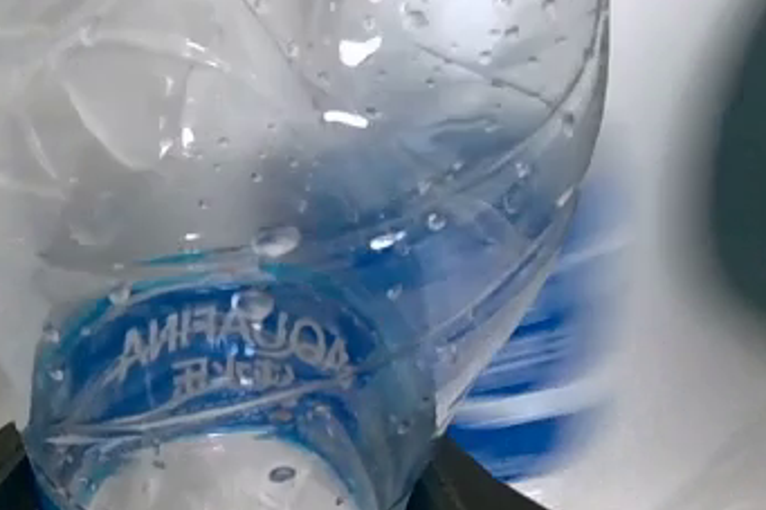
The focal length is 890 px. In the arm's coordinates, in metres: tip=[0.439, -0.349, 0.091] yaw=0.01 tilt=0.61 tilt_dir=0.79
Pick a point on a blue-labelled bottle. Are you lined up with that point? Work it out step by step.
Blue-labelled bottle: pixel (254, 46)
Going straight down, the gripper lands at: (227, 424)
Offset right in the image ≈ 0.026 m
Offset up in the image ≈ 0.054 m
Image right, in the arm's axes = (cos(yaw), sin(yaw)) = (cos(0.01), sin(0.01)) = (1.000, 0.010)
Image up, in the arm's axes = (-sin(yaw), cos(yaw)) = (-0.010, 1.000)
Move = offset right × image right + offset up × image up = 0.026 × (1.000, 0.010) + 0.054 × (-0.010, 1.000) = (0.025, 0.054) m
New position = tip + move = (0.439, -0.349) + (0.025, 0.054) = (0.464, -0.295) m
Length of the move = √(0.025² + 0.054²) = 0.060 m
Lined up (within 0.02 m)? 0.060 ≥ 0.02, so no
